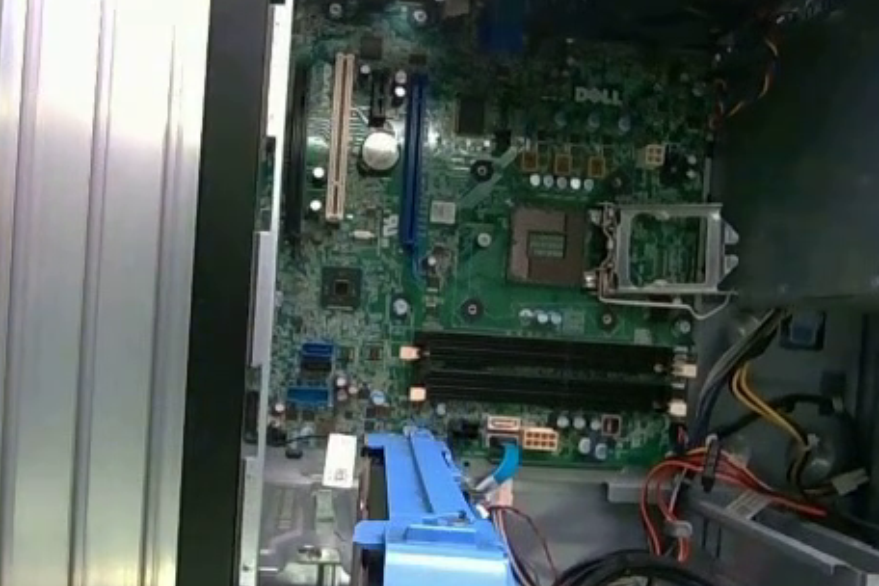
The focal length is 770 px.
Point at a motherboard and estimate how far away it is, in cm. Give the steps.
Position in the image: (494, 251)
Endpoints: (473, 454), (507, 51)
Size in pixels = sqrt((507 - 473)^2 + (454 - 51)^2) = 404 px
Physical size ≈ 22.0 cm
Distance = focal length * physical size / size in pixels = 770 * 22.0 / 404 = 41.9 cm
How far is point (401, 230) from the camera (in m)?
0.41
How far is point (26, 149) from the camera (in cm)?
41.4
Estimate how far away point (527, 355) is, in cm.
41.2
